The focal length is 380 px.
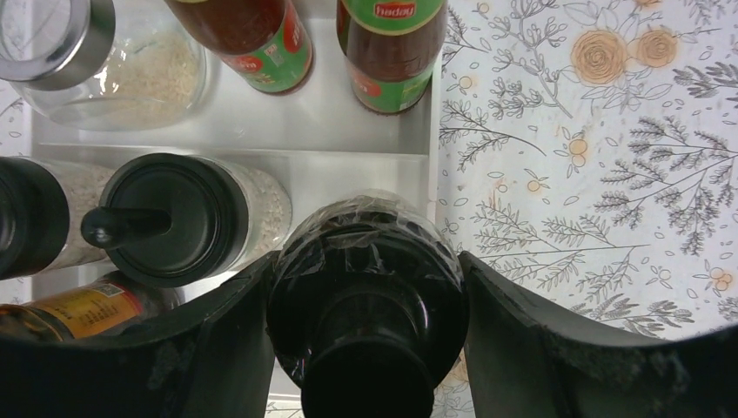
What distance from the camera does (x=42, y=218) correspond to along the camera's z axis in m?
0.18

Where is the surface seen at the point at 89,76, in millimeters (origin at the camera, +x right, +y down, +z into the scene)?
(-142, -69, 186)

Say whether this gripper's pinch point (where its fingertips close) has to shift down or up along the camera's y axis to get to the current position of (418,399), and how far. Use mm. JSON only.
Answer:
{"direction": "down", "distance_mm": 21}

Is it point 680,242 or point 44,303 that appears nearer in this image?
point 44,303

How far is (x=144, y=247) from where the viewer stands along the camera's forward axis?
0.17 m

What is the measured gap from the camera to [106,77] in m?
0.20

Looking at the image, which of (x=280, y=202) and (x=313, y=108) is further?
(x=313, y=108)

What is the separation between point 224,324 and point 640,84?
313 millimetres

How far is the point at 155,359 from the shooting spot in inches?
2.29

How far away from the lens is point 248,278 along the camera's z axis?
0.11 m

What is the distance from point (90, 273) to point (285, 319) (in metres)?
0.26

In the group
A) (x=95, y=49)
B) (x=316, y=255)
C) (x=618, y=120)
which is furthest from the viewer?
(x=618, y=120)

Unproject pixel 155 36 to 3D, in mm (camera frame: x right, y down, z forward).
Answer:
(-158, -129, 271)

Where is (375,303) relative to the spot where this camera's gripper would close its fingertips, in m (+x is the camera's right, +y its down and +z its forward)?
(0.002, 0.004, -0.055)

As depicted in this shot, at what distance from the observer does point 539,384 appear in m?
0.07

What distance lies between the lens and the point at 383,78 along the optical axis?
7.25 inches

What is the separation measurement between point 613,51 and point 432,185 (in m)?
0.17

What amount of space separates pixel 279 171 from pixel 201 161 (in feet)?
0.35

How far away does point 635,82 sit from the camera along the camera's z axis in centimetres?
26.7

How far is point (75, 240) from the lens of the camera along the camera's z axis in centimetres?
19.8

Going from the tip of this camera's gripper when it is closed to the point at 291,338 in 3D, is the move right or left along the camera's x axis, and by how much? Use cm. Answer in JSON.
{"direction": "left", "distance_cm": 2.2}

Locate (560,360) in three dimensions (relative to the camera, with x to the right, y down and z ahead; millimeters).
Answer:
(31, 25, 62)

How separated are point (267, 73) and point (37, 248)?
0.482 ft

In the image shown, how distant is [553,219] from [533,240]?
0.02 m

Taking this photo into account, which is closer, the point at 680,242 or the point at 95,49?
the point at 95,49

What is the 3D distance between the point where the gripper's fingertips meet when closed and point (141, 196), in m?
0.11

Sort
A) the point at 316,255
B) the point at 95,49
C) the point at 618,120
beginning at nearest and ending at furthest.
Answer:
the point at 316,255, the point at 95,49, the point at 618,120
